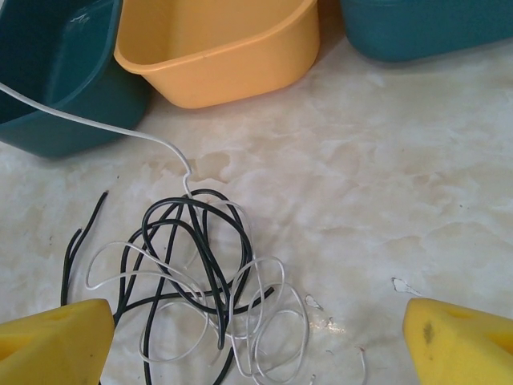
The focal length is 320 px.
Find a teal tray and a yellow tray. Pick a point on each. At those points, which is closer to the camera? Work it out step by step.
Teal tray: pixel (58, 43), depth ≈ 37.8 cm
Yellow tray: pixel (207, 52), depth ≈ 20.4 cm
Depths: 20.4 < 37.8
Answer: yellow tray
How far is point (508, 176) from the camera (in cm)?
18.2
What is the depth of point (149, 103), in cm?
30.1
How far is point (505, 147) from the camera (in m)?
0.188
